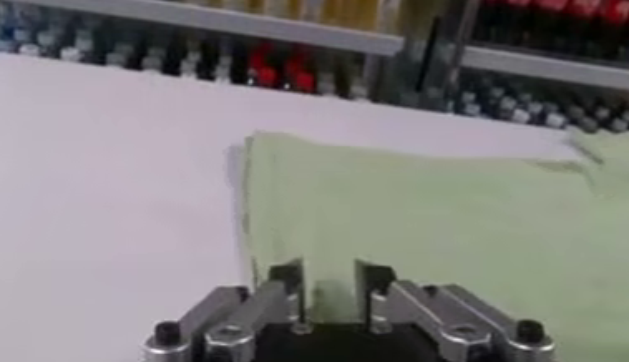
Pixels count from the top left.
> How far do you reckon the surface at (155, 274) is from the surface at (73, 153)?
5.2 inches
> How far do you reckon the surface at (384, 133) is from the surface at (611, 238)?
7.6 inches
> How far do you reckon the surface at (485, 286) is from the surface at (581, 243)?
4.3 inches
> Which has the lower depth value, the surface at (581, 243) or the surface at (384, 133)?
the surface at (581, 243)
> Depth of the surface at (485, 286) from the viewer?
13.2 inches
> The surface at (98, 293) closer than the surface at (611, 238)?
yes
